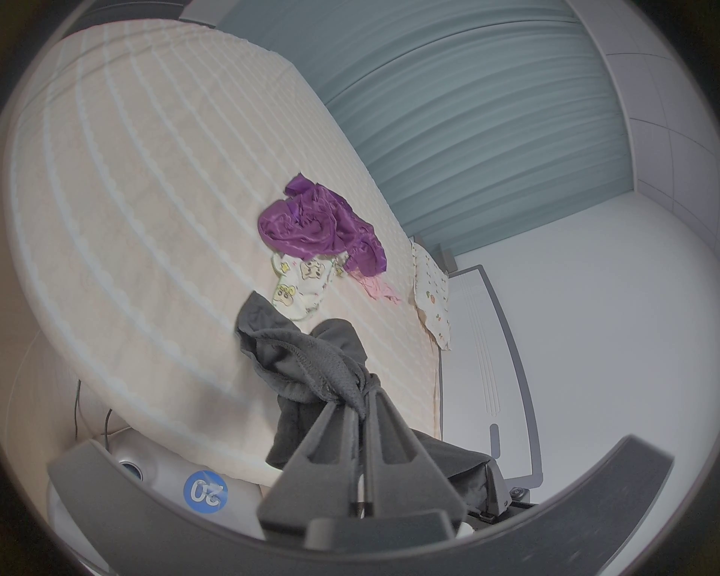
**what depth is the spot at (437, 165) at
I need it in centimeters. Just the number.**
130

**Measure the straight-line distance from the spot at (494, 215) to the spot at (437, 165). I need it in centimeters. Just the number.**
67

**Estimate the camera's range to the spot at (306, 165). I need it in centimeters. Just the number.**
55

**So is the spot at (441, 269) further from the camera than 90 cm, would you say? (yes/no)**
yes

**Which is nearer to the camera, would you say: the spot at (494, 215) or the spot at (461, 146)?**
spot at (461, 146)

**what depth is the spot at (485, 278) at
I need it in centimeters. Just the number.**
129

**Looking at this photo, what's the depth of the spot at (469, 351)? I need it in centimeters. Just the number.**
98

